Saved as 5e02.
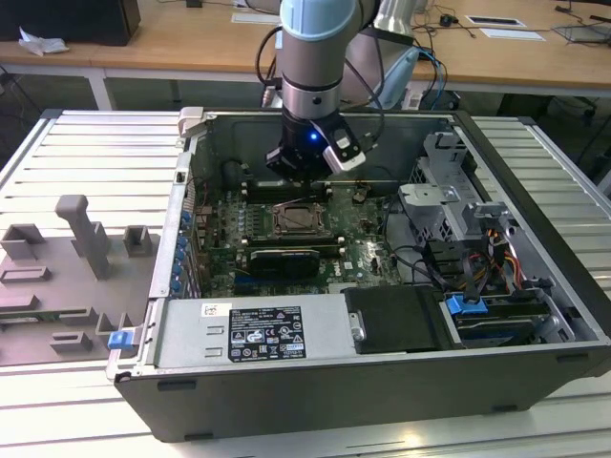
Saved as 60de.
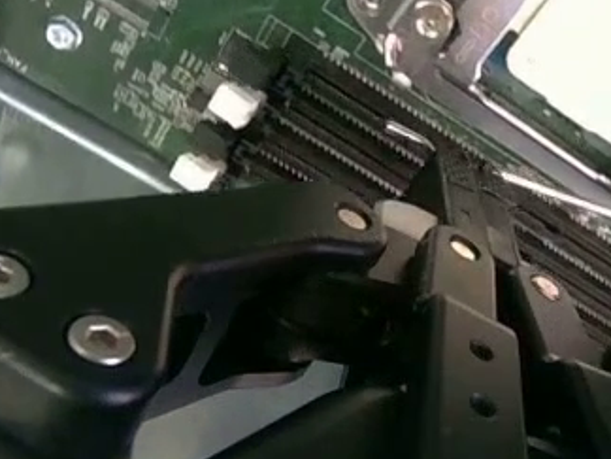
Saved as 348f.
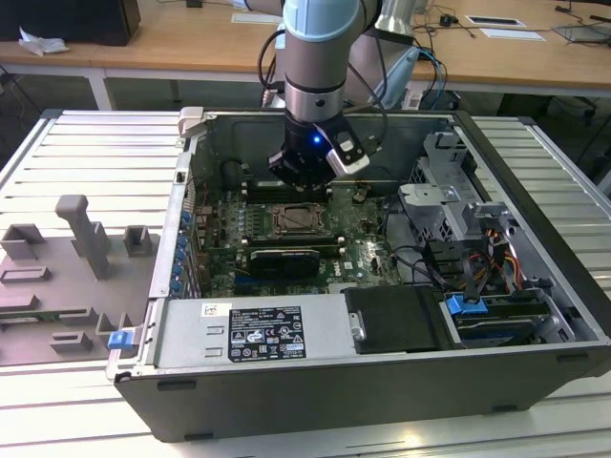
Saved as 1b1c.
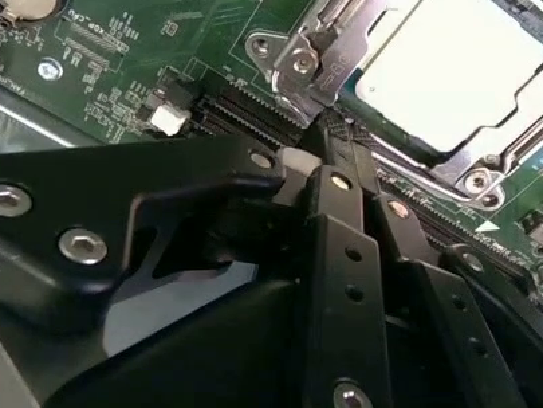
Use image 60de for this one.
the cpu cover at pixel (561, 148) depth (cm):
16
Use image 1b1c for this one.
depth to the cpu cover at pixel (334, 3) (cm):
14
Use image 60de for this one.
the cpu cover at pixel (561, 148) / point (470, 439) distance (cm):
10
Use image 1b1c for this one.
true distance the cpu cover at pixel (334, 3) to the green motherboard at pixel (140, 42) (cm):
6
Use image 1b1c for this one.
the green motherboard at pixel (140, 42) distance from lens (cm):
16
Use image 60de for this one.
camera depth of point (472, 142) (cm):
17
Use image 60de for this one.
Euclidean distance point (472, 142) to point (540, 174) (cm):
2
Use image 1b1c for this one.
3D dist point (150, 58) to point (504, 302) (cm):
12
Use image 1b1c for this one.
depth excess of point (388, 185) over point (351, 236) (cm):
9
